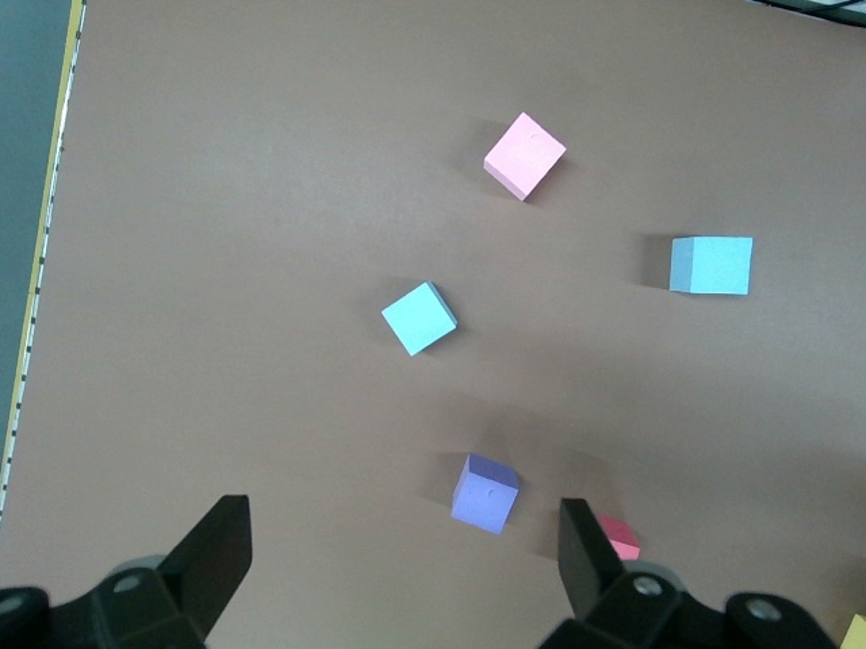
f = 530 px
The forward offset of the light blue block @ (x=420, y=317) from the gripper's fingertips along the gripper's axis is 41.8 centimeters.
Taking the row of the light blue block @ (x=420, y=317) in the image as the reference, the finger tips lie below it.
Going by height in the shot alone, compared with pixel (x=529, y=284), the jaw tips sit lower.
